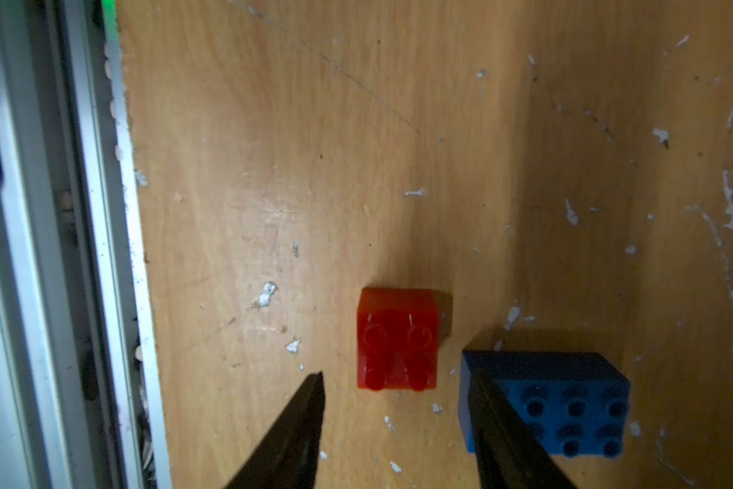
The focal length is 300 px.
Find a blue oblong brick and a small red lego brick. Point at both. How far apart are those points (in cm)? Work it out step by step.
Blue oblong brick: pixel (559, 402), depth ≈ 12.1 cm
Small red lego brick: pixel (397, 339), depth ≈ 11.5 cm
Gap in the image plane ≈ 6.9 cm
Depth gap = 12.1 - 11.5 = 0.6 cm
Total distance = √(gap in the image plane² + depth gap²) = √(6.9² + 0.6²) = 6.9 cm
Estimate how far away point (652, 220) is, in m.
0.127
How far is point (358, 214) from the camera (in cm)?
12.7
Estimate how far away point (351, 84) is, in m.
0.119
